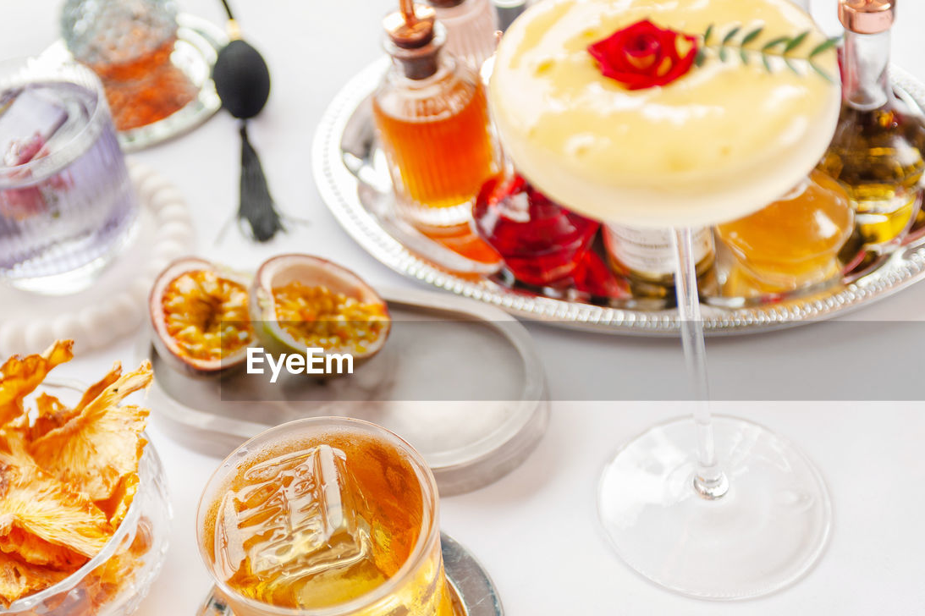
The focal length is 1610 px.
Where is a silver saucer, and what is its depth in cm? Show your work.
Pixel: (391, 392)
Opposite edges: (151, 402), (544, 386)
Span in the image = sqrt((544 - 151)^2 + (402 - 386)^2) = 393 px
Physical span ≈ 15.5 cm
Distance = focal length * physical span / span in the image = 1610 * 15.5 / 393 = 63.5 cm
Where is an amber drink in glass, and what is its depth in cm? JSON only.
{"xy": [336, 569], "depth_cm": 55.3}
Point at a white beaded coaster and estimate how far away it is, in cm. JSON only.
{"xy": [59, 314], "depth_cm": 70.4}
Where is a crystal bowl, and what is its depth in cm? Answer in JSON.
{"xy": [34, 613], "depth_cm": 54.2}
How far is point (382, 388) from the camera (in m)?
0.64
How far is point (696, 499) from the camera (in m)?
0.60
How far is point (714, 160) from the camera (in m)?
0.45
